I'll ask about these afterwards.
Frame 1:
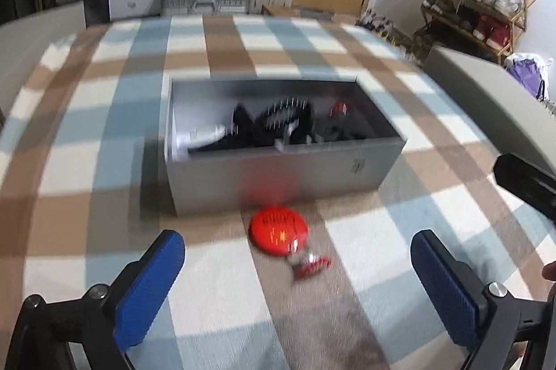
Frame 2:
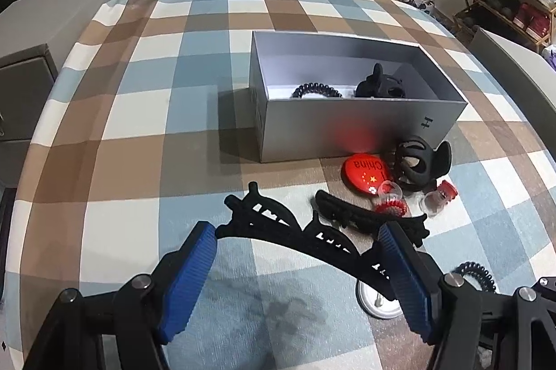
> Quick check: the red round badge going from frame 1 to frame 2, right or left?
right
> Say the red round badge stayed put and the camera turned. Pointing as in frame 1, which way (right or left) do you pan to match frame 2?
left
